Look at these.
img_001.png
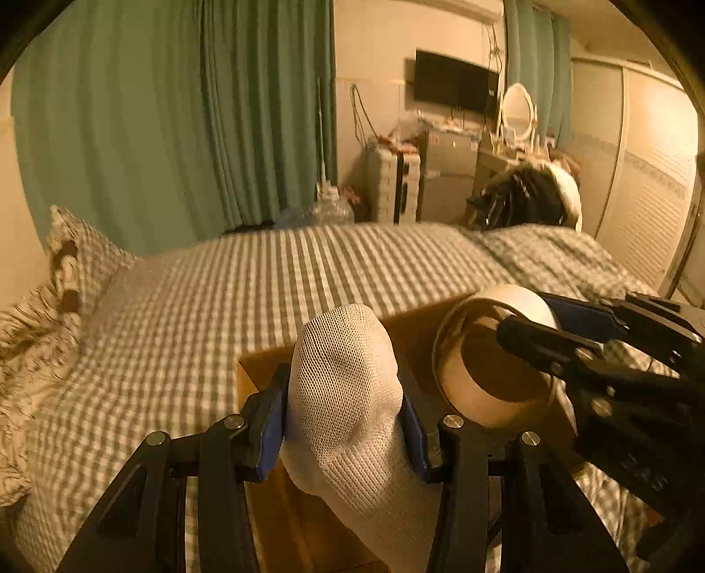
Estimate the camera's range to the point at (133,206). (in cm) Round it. approximately 79 cm
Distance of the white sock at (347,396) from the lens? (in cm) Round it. approximately 9 cm
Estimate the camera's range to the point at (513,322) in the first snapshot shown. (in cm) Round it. approximately 10 cm
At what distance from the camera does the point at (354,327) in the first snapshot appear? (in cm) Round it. approximately 10 cm
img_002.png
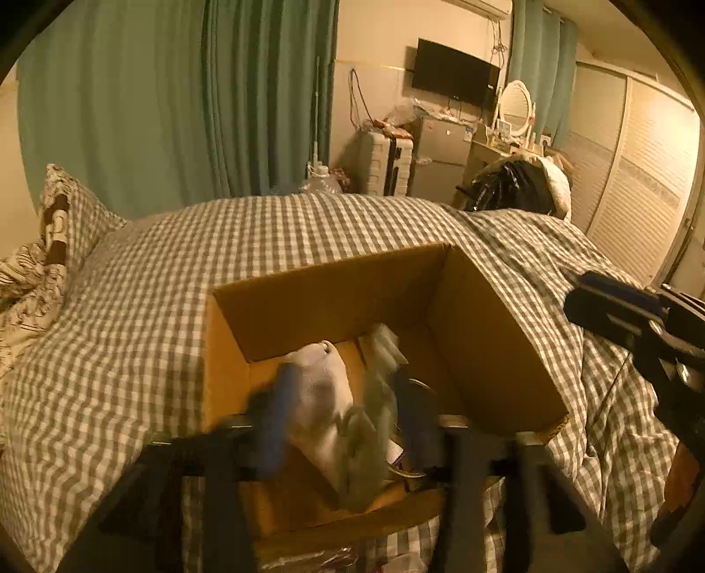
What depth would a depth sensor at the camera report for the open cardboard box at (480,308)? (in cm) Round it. approximately 21 cm
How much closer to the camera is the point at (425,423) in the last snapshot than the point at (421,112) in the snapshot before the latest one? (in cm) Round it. 152 cm
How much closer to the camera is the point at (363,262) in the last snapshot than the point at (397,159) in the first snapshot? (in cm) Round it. 124 cm
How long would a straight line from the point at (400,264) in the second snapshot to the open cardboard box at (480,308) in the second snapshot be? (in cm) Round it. approximately 8 cm
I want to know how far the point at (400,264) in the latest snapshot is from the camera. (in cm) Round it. approximately 23 cm
